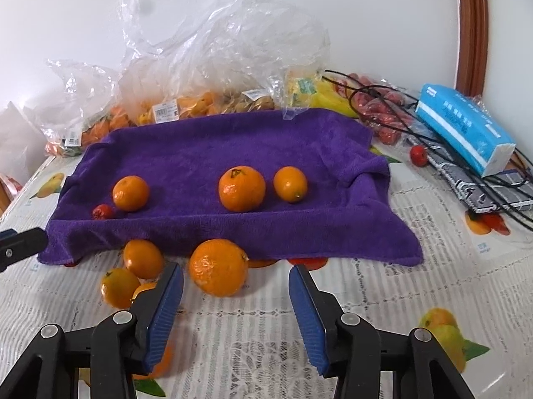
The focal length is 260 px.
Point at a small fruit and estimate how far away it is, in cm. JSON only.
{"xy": [289, 183], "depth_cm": 23.4}
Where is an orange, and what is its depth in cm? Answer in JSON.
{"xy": [243, 188], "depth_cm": 22.7}
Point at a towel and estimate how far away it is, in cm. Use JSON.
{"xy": [214, 153], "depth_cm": 33.8}
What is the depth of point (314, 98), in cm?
36.2
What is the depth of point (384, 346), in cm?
6.5
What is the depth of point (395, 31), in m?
0.358
